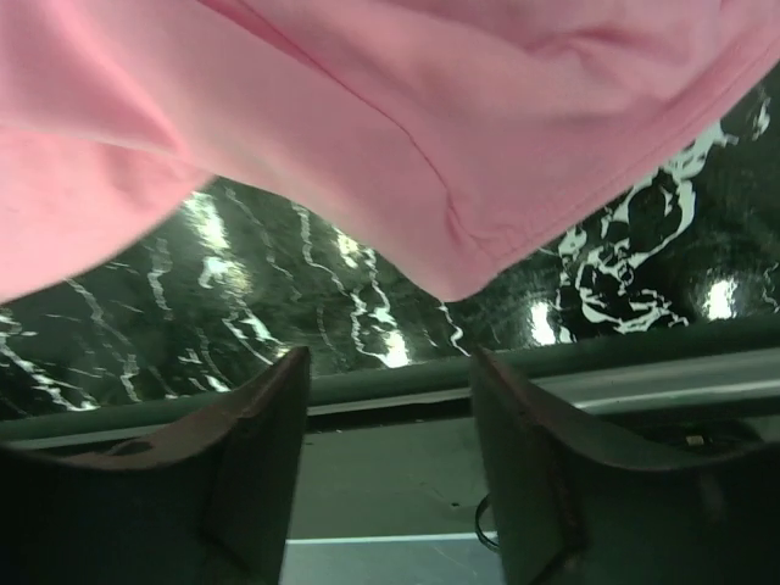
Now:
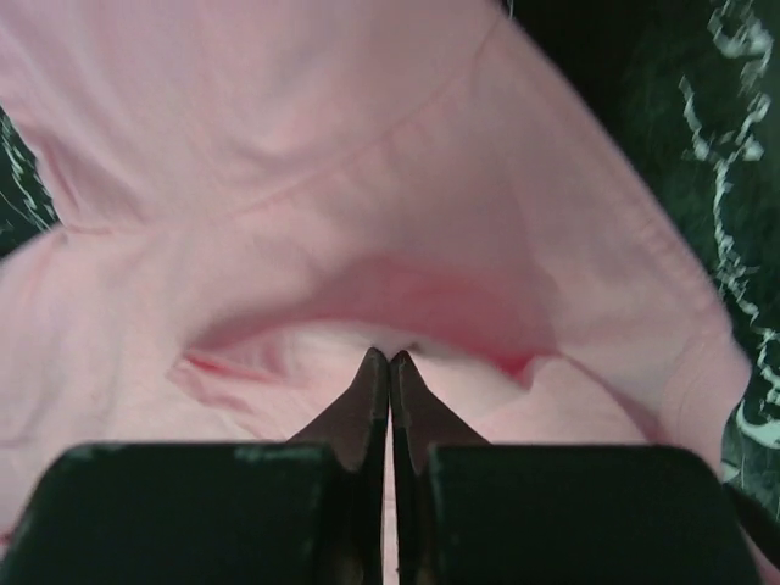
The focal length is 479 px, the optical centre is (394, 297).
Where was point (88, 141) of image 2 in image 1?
out of view
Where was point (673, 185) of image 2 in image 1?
out of view
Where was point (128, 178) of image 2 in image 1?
out of view
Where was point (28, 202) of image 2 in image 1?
out of view
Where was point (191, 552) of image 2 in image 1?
on the gripper
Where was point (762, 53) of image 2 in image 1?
out of view
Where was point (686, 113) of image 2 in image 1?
out of view
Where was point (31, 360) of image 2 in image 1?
out of view
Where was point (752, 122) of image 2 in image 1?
out of view
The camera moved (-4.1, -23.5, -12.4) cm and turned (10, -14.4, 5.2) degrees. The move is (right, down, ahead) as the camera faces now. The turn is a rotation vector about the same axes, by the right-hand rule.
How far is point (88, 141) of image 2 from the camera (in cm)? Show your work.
Same point in image 1: out of view, so can't triangulate
Depth ≈ 21.4 cm
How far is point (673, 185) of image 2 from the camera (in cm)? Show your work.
Same point in image 1: out of view, so can't triangulate
Depth ≈ 15.6 cm
